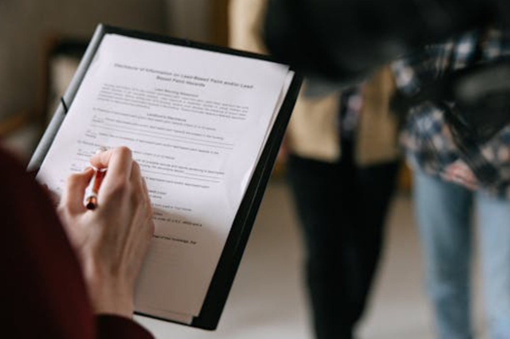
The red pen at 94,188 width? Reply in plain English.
About 0.5 inches across.

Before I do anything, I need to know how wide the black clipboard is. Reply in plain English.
Close to 10.8 inches.

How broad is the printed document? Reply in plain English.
I'd estimate 9.3 inches.

